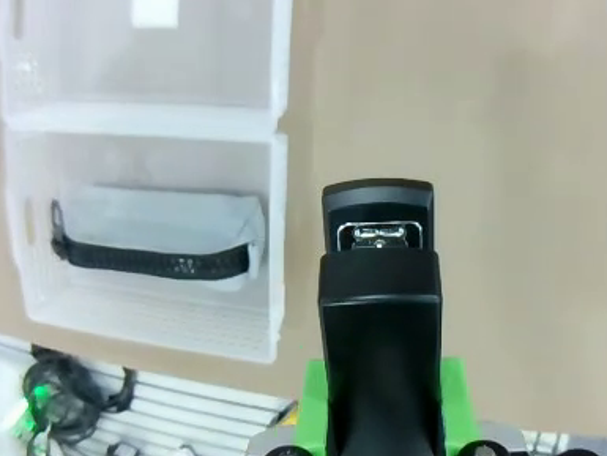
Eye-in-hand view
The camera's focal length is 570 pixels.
the spot at pixel (215, 193) z-depth: 565 mm
the spot at pixel (562, 357) distance from the spot at pixel (439, 423): 491 mm
the spot at pixel (439, 423) z-depth: 119 mm
the spot at pixel (40, 87) vs the spot at pixel (349, 291) farther: the spot at pixel (40, 87)
the spot at pixel (215, 193) to the spot at pixel (40, 87) dist: 220 mm
the spot at pixel (316, 270) camera range: 570 mm
